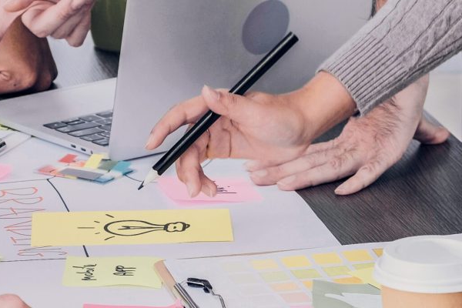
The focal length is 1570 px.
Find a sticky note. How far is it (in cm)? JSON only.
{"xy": [132, 227], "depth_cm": 140.2}
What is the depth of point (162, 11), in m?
1.493
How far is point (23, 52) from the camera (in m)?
1.846
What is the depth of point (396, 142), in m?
1.549
